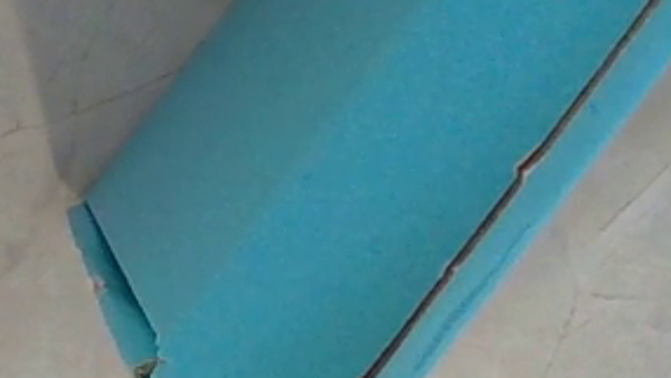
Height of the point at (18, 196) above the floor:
0 millimetres
